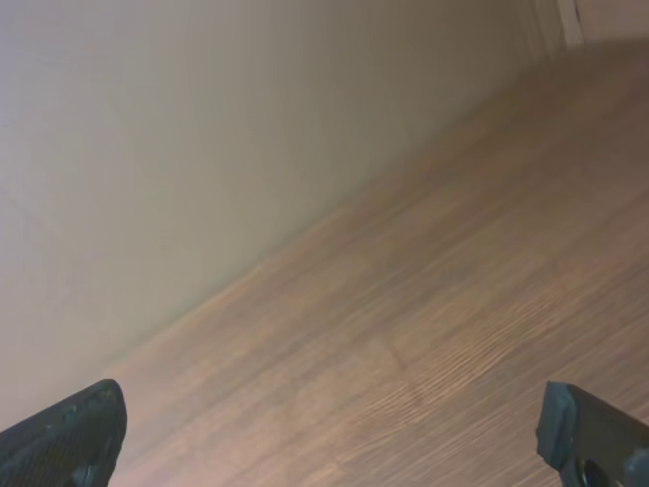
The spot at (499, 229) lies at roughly 405 millimeters from the camera.
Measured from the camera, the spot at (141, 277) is 628 millimeters away.
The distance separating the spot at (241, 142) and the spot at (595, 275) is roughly 450 millimeters.
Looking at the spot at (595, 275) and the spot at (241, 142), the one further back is the spot at (241, 142).
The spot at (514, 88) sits 627 millimeters from the camera.
